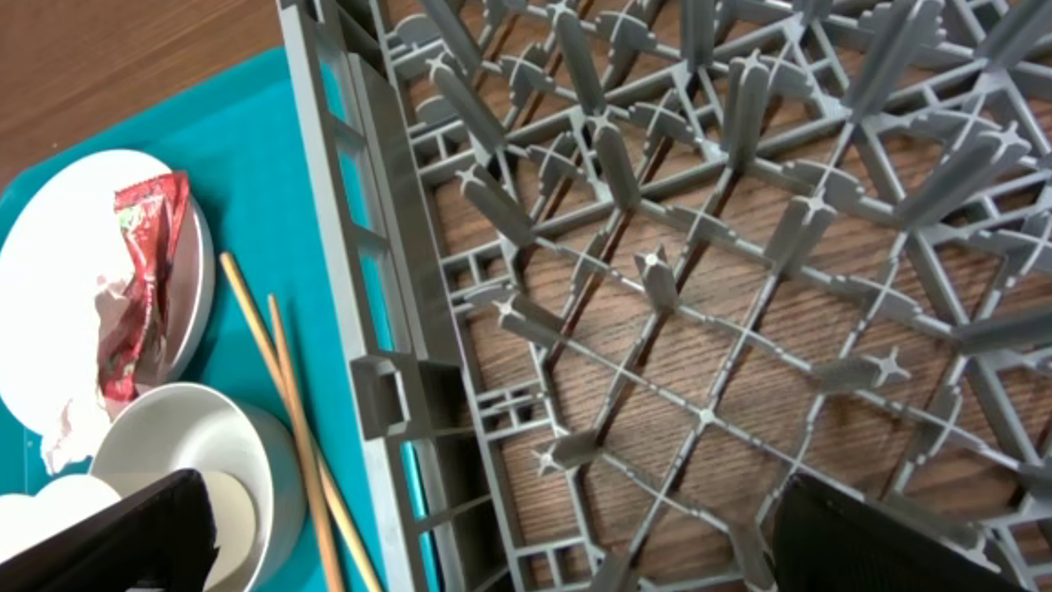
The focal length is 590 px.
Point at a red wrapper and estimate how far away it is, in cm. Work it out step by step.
Position in the image: (152, 201)
Edges: (118, 401), (154, 179)
Apparent span = √((154 - 118)² + (401 - 179)²) = 225 px
Real span ≈ 13.0 cm
Distance = focal length · real span / apparent span = 590 · 13.0 / 225 = 34.1 cm
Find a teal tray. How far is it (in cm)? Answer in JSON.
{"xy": [221, 132], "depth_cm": 38.7}
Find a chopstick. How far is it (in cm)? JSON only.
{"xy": [338, 508], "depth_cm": 30.4}
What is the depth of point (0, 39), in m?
0.49
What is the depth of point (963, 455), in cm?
22.4
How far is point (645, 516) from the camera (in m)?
0.26
